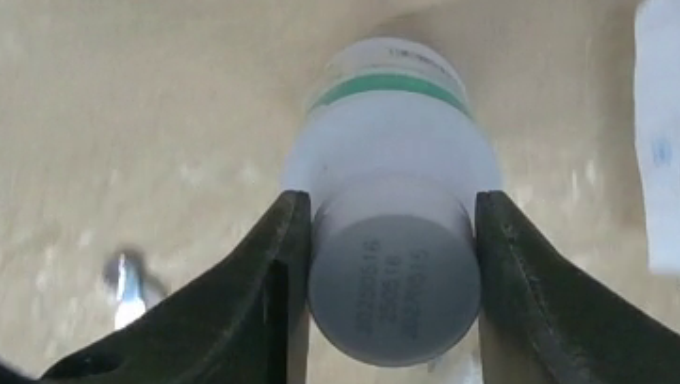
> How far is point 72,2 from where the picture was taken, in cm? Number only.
23.1
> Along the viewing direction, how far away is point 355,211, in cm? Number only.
13.0
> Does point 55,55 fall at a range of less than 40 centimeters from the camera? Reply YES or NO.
YES
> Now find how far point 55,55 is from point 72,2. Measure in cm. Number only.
1.6
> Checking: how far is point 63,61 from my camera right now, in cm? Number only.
23.7
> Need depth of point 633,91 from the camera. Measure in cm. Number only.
24.2
